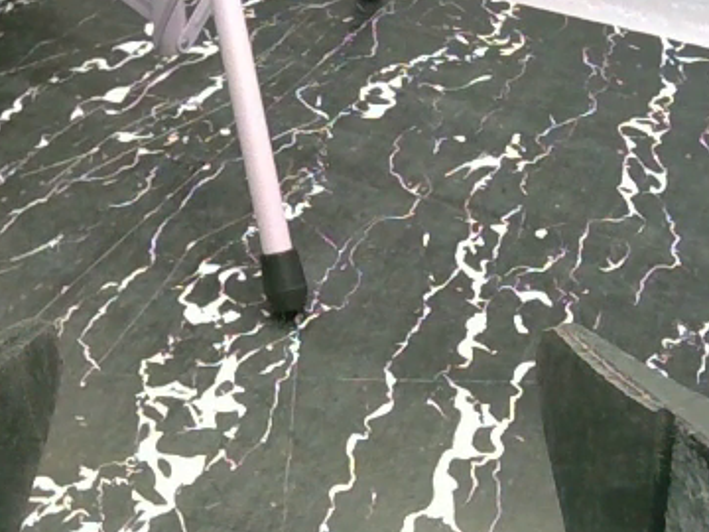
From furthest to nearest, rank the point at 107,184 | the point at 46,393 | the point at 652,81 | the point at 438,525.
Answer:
the point at 652,81 → the point at 107,184 → the point at 438,525 → the point at 46,393

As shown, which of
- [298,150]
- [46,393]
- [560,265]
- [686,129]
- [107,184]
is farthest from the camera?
[686,129]

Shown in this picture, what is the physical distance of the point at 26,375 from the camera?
13.4 centimetres

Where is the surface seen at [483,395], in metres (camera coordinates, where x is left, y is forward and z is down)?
(-0.053, 0.355, 0.053)

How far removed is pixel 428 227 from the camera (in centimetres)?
43.4

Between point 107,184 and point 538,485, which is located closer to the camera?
point 538,485

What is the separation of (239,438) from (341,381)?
0.050 m

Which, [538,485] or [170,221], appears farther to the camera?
[170,221]

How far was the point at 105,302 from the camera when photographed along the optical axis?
38.6cm

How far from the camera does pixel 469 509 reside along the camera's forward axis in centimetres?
31.5

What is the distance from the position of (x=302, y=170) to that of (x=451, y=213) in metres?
0.086

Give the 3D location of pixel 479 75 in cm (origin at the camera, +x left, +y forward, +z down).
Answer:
(-8.1, 55.4, -12.4)

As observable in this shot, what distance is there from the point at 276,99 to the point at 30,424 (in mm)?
406

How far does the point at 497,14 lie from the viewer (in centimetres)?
62.1

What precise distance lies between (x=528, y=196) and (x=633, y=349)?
11.3 centimetres

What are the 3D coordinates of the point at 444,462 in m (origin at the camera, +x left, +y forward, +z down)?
(-0.034, 0.330, 0.075)

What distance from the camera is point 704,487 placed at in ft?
0.281

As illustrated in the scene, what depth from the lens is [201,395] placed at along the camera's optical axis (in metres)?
0.348

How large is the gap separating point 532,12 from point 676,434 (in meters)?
0.580

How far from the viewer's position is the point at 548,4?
0.634 metres

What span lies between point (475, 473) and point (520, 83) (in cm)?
30.1

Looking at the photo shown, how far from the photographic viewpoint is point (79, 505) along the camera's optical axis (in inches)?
12.14

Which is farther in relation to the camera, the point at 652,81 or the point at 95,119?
the point at 652,81
